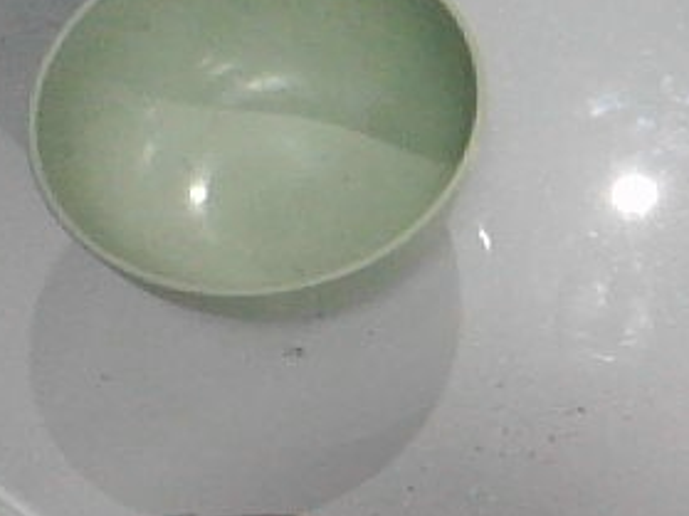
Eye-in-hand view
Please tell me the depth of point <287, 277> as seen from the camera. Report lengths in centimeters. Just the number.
39.7
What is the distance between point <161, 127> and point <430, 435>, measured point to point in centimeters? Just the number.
13.6
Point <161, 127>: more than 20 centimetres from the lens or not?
yep
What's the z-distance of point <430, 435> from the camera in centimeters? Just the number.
37.4
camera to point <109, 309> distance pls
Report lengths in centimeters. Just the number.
40.6
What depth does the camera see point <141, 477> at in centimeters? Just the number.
37.8
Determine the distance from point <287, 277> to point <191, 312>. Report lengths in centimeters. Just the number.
3.3
